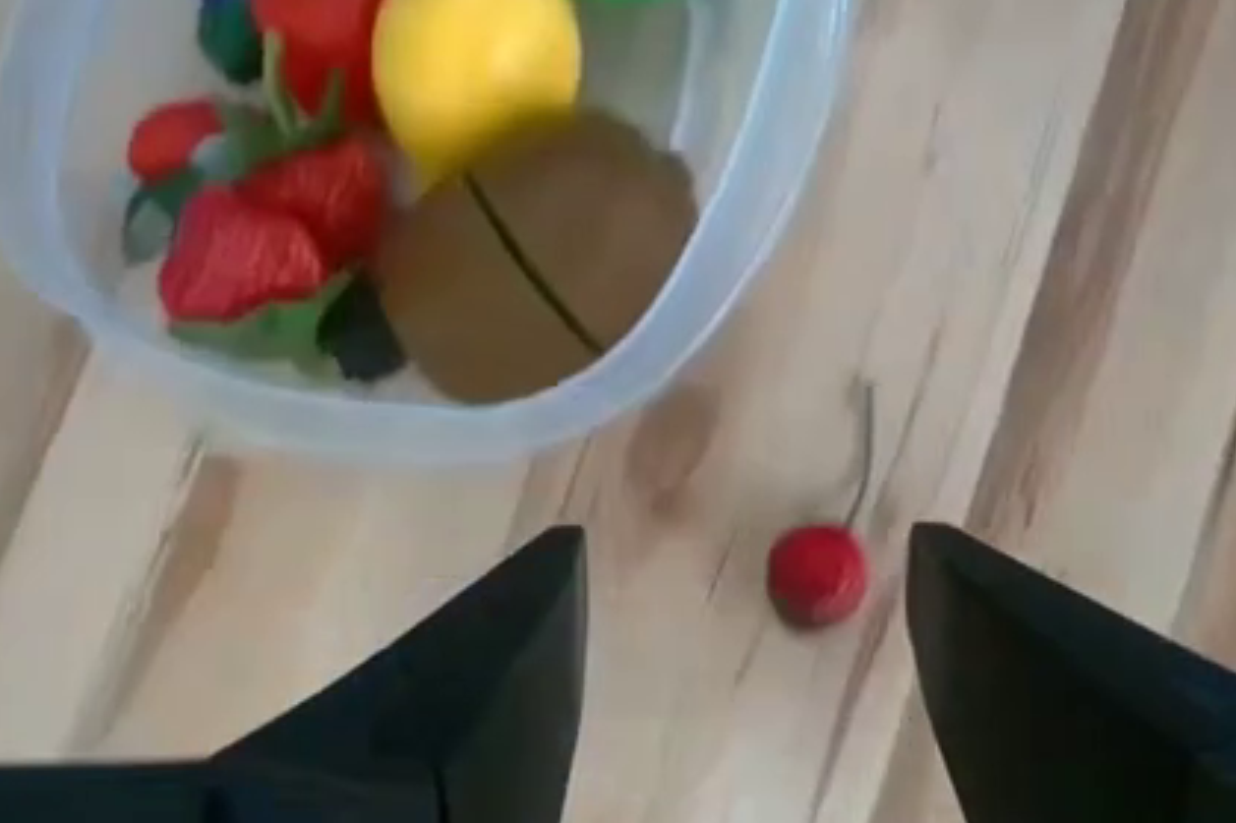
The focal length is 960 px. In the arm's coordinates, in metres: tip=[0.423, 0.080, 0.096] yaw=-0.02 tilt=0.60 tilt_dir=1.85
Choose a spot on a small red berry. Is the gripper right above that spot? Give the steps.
Small red berry: at (821, 576)
Going straight down, the gripper lands at: (809, 586)
Gap right in the picture: about 0.003 m
Gap up in the picture: about 0.002 m
Picture right, in the arm's axes = (cos(yaw), sin(yaw)) = (cos(-0.02), sin(-0.02)) = (1.000, -0.020)
Picture up, in the arm's axes = (-sin(yaw), cos(yaw)) = (0.020, 1.000)
Move = gap right * picture right + gap up * picture up = 0.003 * (1.000, -0.020) + 0.002 * (0.020, 1.000) = (0.003, 0.002) m
New position = tip + move = (0.423, 0.080) + (0.003, 0.002) = (0.426, 0.082) m
Length of the move = sqrt(0.003^2 + 0.002^2) = 0.004 m
Lined up (within 0.02 m)? 0.004 < 0.02, so yes
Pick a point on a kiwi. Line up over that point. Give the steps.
Kiwi: at (520, 252)
Going straight down, the gripper lands at: (809, 586)
Gap right in the picture: about -0.047 m
Gap up in the picture: about 0.058 m
Picture right, in the arm's axes = (cos(yaw), sin(yaw)) = (cos(-0.02), sin(-0.02)) = (1.000, -0.020)
Picture up, in the arm's axes = (-sin(yaw), cos(yaw)) = (0.020, 1.000)
Move = gap right * picture right + gap up * picture up = -0.047 * (1.000, -0.020) + 0.058 * (0.020, 1.000) = (-0.046, 0.059) m
New position = tip + move = (0.423, 0.080) + (-0.046, 0.059) = (0.377, 0.139) m
Length of the move = sqrt((-0.046)^2 + 0.059^2) = 0.075 m
Lined up to begin with (within 0.02 m)? 0.075 >= 0.02, so no
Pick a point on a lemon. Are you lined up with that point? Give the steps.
Lemon: at (473, 39)
Going straight down, the gripper lands at: (809, 586)
Gap right in the picture: about -0.060 m
Gap up in the picture: about 0.106 m
Picture right, in the arm's axes = (cos(yaw), sin(yaw)) = (cos(-0.02), sin(-0.02)) = (1.000, -0.020)
Picture up, in the arm's axes = (-sin(yaw), cos(yaw)) = (0.020, 1.000)
Move = gap right * picture right + gap up * picture up = -0.060 * (1.000, -0.020) + 0.106 * (0.020, 1.000) = (-0.058, 0.107) m
New position = tip + move = (0.423, 0.080) + (-0.058, 0.107) = (0.365, 0.187) m
Length of the move = sqrt((-0.058)^2 + 0.107^2) = 0.122 m
Lined up (within 0.02 m)? 0.122 >= 0.02, so no
